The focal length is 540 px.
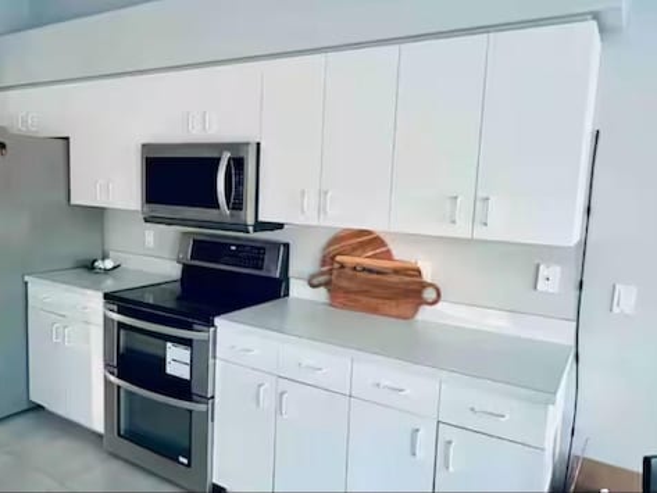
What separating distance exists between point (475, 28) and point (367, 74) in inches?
17.6

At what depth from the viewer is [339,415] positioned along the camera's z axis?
215 centimetres

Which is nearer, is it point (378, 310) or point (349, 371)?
point (349, 371)

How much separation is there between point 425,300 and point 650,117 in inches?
44.8

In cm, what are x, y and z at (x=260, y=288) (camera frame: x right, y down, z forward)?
(-37, 23, 293)

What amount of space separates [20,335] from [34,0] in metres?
2.51

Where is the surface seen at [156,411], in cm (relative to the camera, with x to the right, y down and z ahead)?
(-85, 82, 262)

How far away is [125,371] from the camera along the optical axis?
2.71m

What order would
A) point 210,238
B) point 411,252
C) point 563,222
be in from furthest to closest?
point 210,238, point 411,252, point 563,222

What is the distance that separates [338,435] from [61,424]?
6.49ft

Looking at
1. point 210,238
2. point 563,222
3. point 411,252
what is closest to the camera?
point 563,222

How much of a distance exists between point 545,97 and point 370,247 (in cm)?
105

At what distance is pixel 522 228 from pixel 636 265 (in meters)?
0.56

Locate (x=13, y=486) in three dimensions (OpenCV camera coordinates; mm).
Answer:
(-1522, 1161, 2510)

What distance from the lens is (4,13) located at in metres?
3.79

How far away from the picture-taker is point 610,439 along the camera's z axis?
2.31 metres

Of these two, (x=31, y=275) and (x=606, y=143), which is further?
(x=31, y=275)

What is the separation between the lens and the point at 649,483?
1447 millimetres

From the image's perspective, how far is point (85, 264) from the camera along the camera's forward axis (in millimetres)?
3564

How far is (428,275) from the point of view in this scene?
2.56 meters

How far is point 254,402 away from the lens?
7.68 feet

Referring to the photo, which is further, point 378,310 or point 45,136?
point 45,136

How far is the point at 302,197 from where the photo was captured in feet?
8.08
